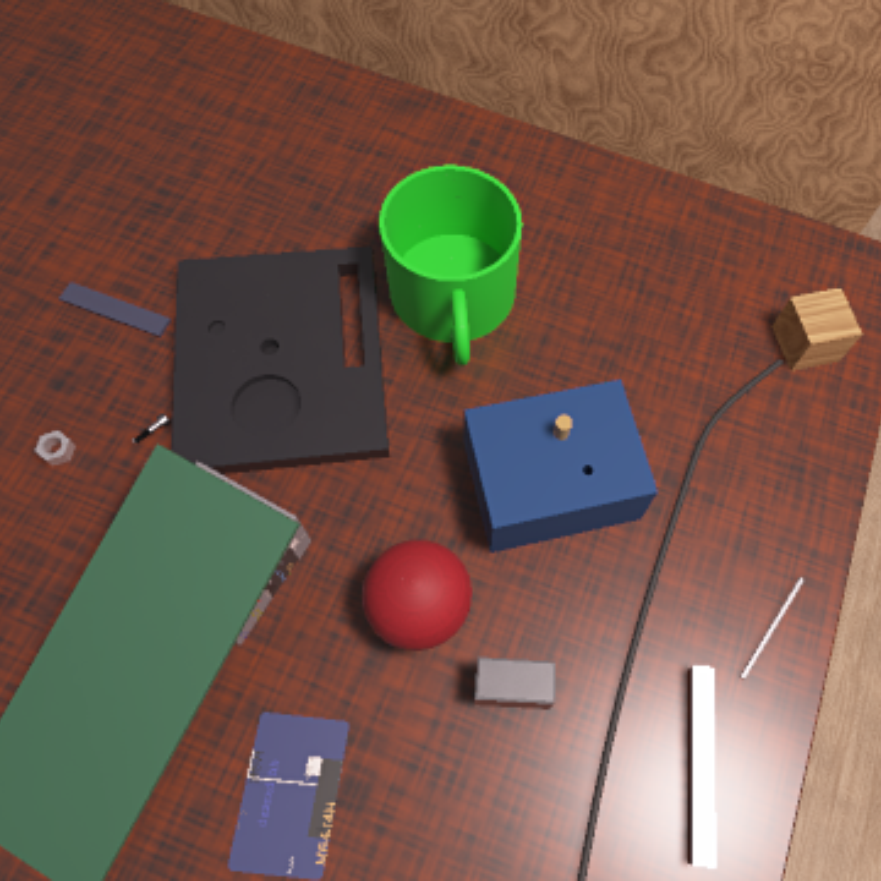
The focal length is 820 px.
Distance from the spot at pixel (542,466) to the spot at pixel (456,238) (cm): 22.2
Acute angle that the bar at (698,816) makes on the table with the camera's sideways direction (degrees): 83
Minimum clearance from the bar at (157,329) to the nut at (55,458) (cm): 9.2
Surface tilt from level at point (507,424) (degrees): 0
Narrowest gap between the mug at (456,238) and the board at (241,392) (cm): 1.0
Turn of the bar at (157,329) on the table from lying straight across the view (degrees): 23
